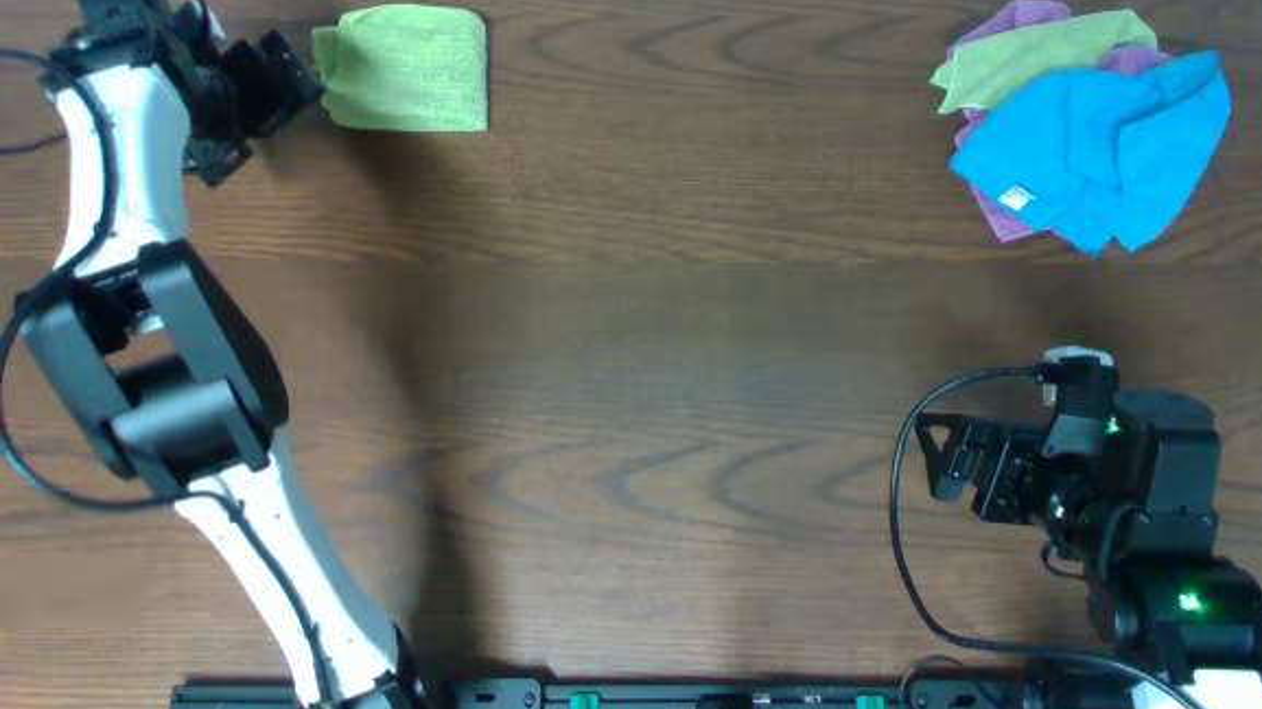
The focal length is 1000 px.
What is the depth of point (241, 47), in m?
0.821
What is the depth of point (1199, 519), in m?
0.581
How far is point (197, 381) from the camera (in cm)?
54.5
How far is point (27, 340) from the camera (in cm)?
51.2
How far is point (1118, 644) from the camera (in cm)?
55.8
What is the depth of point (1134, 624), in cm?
55.0
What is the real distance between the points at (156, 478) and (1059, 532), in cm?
55.6
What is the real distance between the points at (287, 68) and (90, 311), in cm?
36.0
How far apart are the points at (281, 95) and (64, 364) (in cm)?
36.6
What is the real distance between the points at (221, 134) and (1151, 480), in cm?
72.3
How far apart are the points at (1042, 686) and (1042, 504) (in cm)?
13.5
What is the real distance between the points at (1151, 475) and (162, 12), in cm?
74.7
